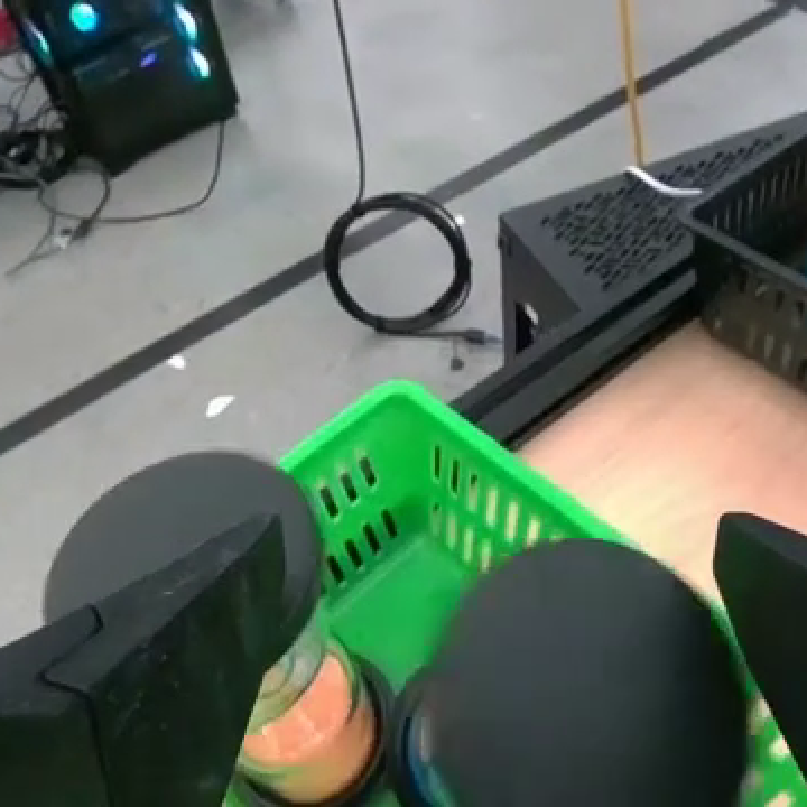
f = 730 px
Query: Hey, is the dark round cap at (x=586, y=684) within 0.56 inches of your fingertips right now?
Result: No.
